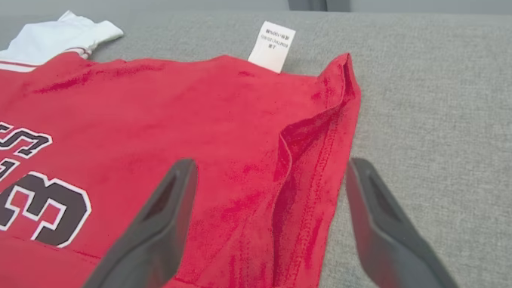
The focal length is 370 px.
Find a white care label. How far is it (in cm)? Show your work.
Pixel: (276, 37)
Edges: (264, 66), (279, 25)
Size in pixels = √((279 - 264)² + (66 - 25)²) = 44 px
True size ≈ 3.0 cm
Depth = focal length × true size / size in pixels = 370 × 3.0 / 44 = 25.2 cm
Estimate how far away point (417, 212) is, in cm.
18.8
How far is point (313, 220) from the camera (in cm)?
19.4
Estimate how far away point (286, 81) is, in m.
0.256
